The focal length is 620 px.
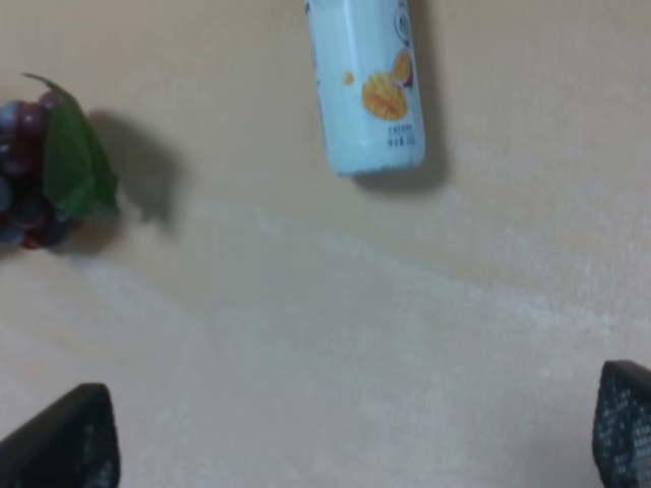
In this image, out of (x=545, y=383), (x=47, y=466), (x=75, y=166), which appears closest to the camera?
(x=47, y=466)

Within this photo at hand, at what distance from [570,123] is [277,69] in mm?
166

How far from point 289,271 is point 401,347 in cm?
7.9

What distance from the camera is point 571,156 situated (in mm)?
347

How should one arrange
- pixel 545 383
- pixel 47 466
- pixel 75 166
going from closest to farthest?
1. pixel 47 466
2. pixel 75 166
3. pixel 545 383

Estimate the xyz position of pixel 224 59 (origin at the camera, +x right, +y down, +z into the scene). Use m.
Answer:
(-0.058, -0.104, 0.350)

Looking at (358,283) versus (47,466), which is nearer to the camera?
(47,466)

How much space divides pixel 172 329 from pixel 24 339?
88mm

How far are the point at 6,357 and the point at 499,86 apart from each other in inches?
12.84

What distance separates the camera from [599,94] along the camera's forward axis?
0.344 m

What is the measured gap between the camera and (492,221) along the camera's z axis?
1.156 feet

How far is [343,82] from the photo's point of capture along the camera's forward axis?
0.301 metres

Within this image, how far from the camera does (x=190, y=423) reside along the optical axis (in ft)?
1.220

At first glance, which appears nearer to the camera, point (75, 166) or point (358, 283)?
point (75, 166)

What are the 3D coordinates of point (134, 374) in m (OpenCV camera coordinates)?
(-0.115, 0.077, 0.370)

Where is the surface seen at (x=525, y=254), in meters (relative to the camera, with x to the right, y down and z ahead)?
(0.112, 0.006, 0.353)

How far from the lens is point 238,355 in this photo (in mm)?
367

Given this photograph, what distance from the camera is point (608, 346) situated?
1.165 feet

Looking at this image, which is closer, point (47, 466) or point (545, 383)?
point (47, 466)

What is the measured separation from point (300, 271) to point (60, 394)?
0.161 meters

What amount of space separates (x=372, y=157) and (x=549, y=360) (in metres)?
0.162

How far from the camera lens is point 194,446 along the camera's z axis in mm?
373

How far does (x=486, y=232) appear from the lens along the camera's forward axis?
353 mm
